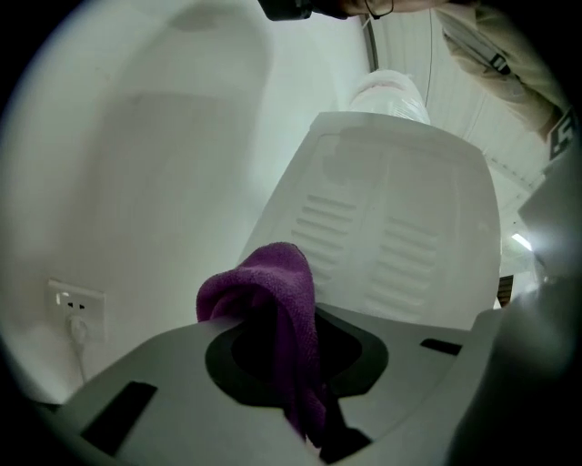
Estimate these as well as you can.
I'd like the distance from the camera to point [201, 226]. Answer in a sentence.
Seen from the camera, point [201, 226] lies at a depth of 19.0 cm.
Which is closest to the camera between point [203, 227] and point [229, 338]? Answer in a sentence.
The nearer to the camera, of point [203, 227] and point [229, 338], is point [229, 338].
At what distance from the camera does point [203, 171] appear? Answer in a sentence.
Seen from the camera, point [203, 171] lies at a depth of 16.8 cm.
How far away does point [185, 193] sit from the point where this was shot? Answer in a sentence.
The distance between the lens and point [185, 193] is 15.7 cm.
From the camera, how far is point [180, 139]? Answer in a sentence.
From the viewpoint of this photo, point [180, 139] is 12.7 cm away.
